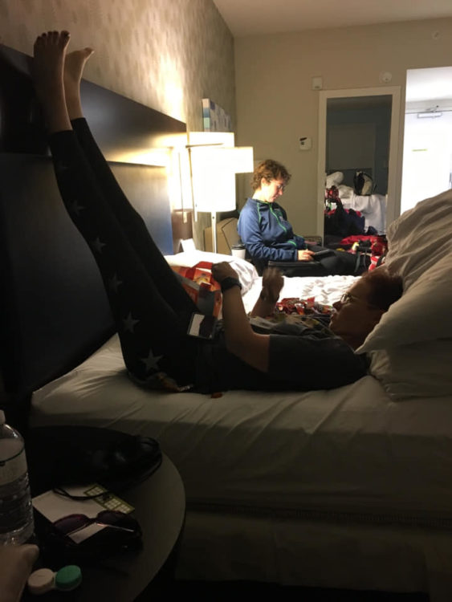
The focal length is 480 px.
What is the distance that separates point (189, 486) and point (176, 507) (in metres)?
0.32

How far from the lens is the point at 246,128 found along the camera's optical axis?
470cm

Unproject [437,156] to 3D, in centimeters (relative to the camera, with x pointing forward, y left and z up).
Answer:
(740, -324, 221)

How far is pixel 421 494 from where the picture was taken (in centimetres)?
103

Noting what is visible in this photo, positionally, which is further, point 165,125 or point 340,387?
point 165,125

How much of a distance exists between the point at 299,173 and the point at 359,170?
0.72 meters

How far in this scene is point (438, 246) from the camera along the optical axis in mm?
1459

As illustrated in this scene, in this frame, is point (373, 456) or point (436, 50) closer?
point (373, 456)

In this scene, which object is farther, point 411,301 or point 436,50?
point 436,50

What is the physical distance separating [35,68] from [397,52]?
4082mm

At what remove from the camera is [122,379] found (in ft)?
4.20

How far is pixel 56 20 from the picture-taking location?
1371mm

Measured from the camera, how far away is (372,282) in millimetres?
1418

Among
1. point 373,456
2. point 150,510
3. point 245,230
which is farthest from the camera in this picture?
point 245,230

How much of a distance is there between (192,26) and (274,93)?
5.71 feet

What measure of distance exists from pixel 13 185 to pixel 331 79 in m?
4.10

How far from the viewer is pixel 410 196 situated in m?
7.75

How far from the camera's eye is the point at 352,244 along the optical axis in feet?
13.1

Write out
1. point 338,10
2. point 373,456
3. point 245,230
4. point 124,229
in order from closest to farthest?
point 373,456 → point 124,229 → point 245,230 → point 338,10

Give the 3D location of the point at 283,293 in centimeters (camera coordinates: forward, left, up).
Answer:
(241, -29, 4)

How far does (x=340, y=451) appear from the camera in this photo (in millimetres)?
1051

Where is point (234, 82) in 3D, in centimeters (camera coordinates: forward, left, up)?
(458, -8, 208)

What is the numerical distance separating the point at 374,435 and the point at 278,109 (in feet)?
13.6
